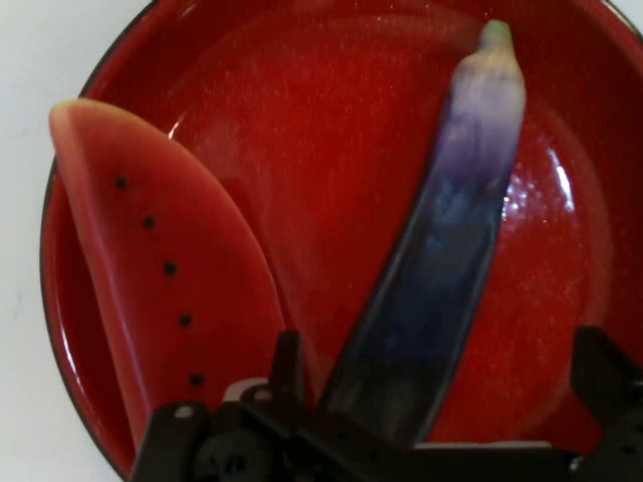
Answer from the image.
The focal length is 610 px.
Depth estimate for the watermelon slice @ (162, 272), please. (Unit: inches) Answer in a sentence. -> It's roughly 7.6 inches from the lens.
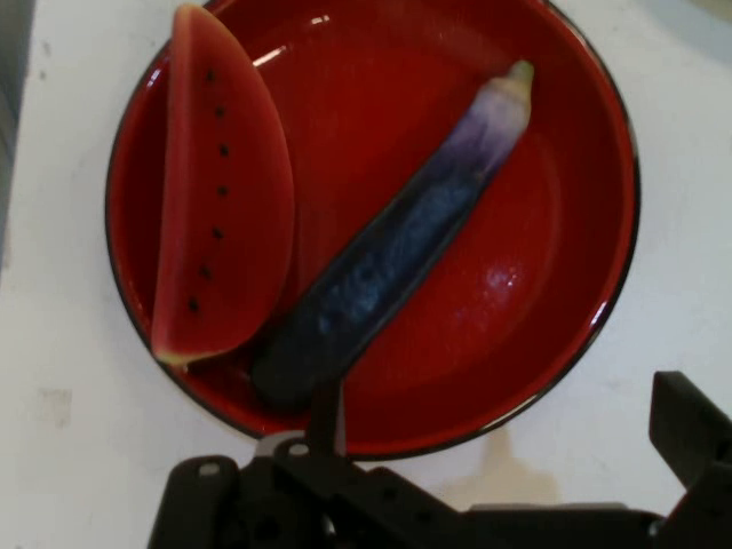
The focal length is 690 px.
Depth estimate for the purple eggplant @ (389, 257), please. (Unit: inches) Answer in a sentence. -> It's roughly 11.8 inches from the lens.
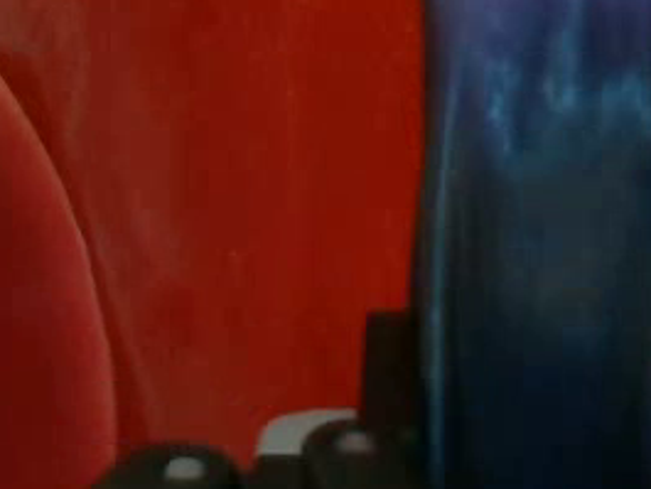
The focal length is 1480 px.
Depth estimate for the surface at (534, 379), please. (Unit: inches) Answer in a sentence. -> It's roughly 5.8 inches from the lens.
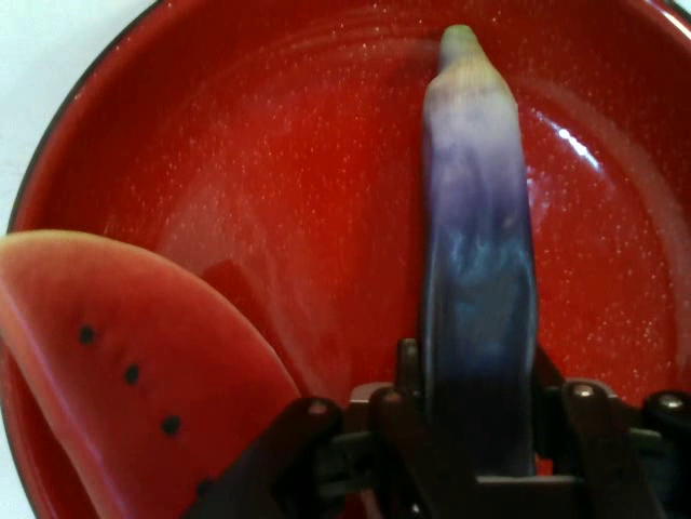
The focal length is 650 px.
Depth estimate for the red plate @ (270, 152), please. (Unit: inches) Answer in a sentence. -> It's roughly 8.8 inches from the lens.
